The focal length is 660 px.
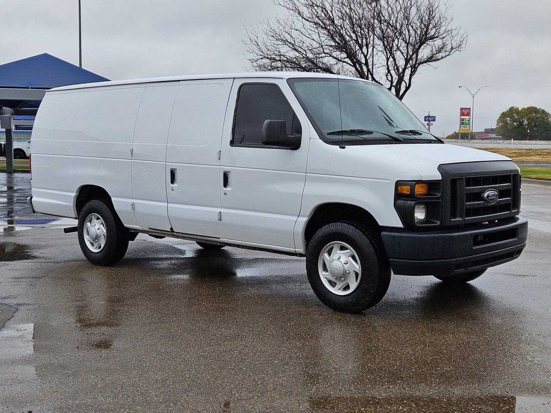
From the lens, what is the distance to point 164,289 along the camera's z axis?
682 cm

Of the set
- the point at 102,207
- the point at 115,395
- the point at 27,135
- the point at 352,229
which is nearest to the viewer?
the point at 115,395

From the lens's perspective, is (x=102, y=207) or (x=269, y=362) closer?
(x=269, y=362)

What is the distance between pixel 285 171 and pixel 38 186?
4.18 meters

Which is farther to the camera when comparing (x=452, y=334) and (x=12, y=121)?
(x=12, y=121)

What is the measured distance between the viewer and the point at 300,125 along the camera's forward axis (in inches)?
239

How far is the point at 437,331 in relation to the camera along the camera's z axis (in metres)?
5.36

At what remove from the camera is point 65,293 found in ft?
21.8

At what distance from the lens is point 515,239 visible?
6.05 metres

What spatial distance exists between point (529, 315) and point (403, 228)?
1483 millimetres

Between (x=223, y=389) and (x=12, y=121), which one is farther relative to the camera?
(x=12, y=121)

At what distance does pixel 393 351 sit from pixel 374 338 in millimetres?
341

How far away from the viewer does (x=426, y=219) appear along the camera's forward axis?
542 centimetres

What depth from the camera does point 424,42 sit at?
33250 millimetres

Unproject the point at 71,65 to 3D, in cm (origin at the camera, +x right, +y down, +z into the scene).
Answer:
(-982, -676, 3156)

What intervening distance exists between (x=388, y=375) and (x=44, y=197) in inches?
232

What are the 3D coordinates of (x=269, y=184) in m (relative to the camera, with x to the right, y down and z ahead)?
(-0.05, -0.21, 6.27)

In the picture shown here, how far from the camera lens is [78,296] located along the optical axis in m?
6.53

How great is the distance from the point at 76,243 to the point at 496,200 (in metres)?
6.39

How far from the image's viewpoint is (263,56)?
109 ft

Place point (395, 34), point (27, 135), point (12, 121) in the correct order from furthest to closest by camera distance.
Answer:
point (27, 135), point (395, 34), point (12, 121)

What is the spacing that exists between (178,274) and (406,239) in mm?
3230

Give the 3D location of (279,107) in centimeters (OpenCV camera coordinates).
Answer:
(4, -96, 635)
